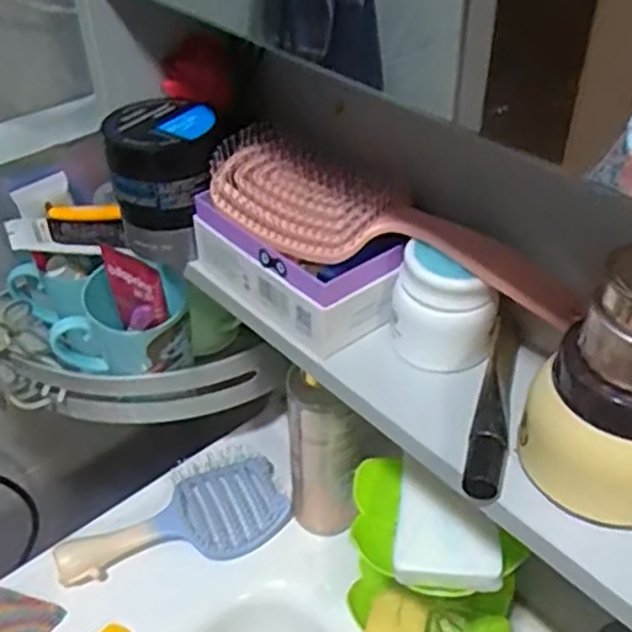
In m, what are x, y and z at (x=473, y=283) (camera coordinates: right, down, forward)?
(0.079, -0.016, 0.375)

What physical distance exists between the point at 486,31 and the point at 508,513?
736 millimetres

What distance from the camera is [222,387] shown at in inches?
24.97

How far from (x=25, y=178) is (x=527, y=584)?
1.707 feet

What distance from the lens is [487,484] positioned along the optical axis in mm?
334

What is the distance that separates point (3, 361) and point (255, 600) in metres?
0.28

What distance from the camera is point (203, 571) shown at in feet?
1.98

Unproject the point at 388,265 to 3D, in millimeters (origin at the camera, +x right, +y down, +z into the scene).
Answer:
(40, -28, 408)

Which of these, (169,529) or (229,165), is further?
(169,529)

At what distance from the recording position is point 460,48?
2.988ft

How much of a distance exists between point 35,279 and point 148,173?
0.874 feet

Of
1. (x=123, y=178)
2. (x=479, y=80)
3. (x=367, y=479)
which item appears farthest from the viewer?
(x=479, y=80)

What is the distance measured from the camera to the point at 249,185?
441mm

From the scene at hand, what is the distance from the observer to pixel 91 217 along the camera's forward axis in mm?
609

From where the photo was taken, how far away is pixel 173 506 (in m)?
0.64

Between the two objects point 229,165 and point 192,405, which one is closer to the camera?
point 229,165

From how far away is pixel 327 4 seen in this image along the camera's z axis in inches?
27.45

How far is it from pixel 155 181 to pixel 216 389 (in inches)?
9.42

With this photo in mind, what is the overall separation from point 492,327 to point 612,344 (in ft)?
0.31

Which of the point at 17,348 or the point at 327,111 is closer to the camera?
the point at 327,111

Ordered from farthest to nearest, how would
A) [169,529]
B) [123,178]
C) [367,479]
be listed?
[169,529]
[367,479]
[123,178]

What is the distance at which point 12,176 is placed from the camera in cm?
60.7

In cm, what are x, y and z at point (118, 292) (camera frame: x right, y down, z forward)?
(-14.5, -1.7, 54.8)
